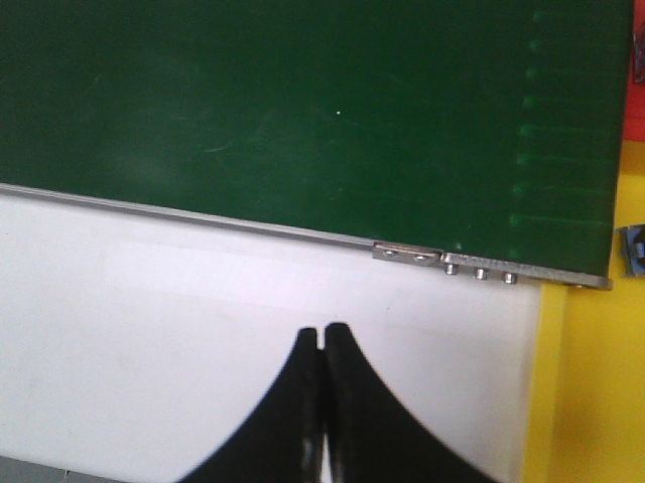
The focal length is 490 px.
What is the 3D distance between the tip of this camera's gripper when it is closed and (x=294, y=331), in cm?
19.6

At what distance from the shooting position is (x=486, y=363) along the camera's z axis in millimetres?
297

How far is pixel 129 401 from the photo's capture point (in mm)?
311

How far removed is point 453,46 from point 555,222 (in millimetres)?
100

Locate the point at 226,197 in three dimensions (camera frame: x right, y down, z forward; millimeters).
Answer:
(-47, -16, 251)

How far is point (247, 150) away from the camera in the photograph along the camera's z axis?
253mm

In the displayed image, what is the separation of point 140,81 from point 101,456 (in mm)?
226

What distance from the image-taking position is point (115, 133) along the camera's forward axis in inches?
10.20

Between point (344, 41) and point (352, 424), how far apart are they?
0.221 m

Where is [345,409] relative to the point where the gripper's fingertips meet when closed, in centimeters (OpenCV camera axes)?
(0.1, -0.3, -3.7)

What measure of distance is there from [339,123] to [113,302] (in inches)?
7.36

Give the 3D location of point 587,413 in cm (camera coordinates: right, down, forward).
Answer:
(15.4, 10.5, 28.7)

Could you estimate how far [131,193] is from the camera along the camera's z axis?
25.4 centimetres

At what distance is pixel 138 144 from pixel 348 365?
0.671 ft

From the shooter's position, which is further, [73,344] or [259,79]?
[73,344]

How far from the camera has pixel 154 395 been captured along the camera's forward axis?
1.016 feet

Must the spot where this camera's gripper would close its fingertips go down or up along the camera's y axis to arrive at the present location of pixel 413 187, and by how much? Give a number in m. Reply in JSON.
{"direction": "up", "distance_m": 0.053}

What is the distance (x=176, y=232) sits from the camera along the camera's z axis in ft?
1.060

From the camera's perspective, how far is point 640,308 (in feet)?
0.960

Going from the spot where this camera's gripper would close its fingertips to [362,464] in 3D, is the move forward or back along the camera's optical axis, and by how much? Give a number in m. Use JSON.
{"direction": "back", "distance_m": 0.053}

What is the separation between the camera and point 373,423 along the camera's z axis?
0.074 meters

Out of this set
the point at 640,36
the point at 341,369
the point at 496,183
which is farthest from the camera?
the point at 640,36

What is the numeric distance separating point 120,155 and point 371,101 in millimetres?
132

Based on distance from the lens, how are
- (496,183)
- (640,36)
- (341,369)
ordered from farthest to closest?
(640,36) → (496,183) → (341,369)

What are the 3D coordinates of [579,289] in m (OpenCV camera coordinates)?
(0.155, 0.035, 0.297)

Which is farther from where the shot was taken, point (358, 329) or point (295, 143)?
point (358, 329)

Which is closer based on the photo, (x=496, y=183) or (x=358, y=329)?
(x=496, y=183)
